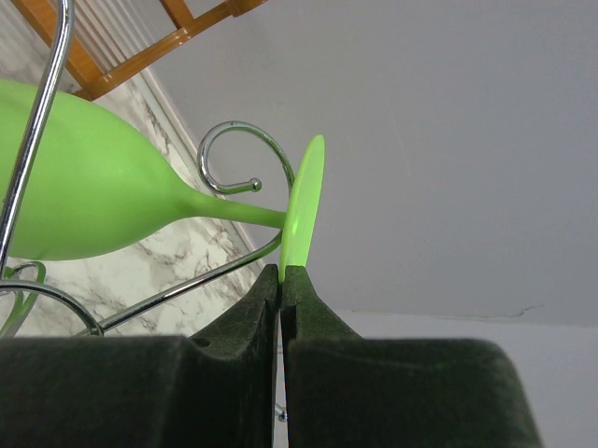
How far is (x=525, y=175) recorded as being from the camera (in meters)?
0.391

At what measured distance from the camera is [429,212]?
470mm

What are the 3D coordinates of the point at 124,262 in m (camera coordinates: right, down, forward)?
(-0.216, 0.046, 0.450)

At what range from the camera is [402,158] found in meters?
0.439

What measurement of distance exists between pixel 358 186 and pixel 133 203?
37.6cm

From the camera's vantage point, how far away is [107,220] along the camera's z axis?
0.477ft

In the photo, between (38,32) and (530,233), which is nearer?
(38,32)

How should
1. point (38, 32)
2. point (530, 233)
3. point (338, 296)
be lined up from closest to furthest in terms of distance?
point (38, 32), point (530, 233), point (338, 296)

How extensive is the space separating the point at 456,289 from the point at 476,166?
8.05 inches

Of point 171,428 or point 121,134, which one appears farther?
point 121,134

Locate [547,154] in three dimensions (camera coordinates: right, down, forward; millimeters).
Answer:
(250, -72, 369)

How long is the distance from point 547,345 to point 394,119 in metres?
0.357

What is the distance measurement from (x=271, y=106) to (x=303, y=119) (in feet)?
0.147

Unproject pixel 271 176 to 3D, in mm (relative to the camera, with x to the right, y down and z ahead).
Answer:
(-43, -72, 540)

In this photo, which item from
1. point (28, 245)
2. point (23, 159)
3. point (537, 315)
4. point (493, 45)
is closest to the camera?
point (23, 159)

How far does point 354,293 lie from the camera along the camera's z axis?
63.2cm

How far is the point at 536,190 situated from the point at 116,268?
1.604 ft

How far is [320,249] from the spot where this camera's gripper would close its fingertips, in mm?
449

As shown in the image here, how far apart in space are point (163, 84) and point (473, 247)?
0.472 metres

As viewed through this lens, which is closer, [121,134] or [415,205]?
[121,134]

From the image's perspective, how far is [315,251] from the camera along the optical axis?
60.4 cm

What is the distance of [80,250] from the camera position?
0.154 metres

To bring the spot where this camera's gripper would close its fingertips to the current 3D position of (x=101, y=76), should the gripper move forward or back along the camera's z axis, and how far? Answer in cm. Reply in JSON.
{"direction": "forward", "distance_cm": 12.9}

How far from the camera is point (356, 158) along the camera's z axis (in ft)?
1.524

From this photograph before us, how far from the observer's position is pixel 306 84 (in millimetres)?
431

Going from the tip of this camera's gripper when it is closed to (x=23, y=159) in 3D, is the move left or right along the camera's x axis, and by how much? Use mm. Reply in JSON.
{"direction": "left", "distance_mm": 66}

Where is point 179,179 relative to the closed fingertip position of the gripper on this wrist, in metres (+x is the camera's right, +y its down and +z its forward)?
(-0.046, -0.038, 0.012)
